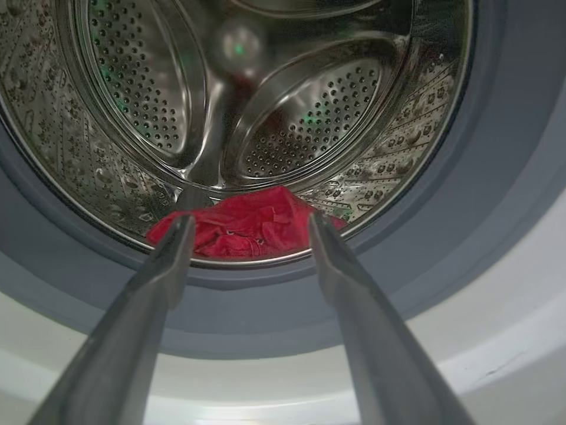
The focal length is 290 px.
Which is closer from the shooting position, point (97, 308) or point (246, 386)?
point (97, 308)

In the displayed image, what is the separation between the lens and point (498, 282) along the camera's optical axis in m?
0.184

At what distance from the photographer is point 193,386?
0.780 ft

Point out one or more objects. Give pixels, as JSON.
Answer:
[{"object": "grey rubber ring", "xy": [236, 313]}]

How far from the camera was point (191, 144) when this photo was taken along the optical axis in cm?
51.6

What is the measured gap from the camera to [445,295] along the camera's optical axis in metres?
0.184

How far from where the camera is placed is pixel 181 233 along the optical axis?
9.7 cm

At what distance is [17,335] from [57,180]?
0.120 m

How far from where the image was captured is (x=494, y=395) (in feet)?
0.742

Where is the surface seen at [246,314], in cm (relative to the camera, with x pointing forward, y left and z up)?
(21.6, 2.7, -7.5)

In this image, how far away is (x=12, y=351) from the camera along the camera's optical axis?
0.652ft

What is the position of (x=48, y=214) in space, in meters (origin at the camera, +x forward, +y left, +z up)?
(0.202, 0.176, -0.002)

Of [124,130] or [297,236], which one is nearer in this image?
[297,236]

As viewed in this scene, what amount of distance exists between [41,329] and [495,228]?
289mm

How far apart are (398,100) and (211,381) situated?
478 mm

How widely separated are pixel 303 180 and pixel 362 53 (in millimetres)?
227

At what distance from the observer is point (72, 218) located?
0.221 m

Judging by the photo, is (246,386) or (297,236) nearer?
(246,386)
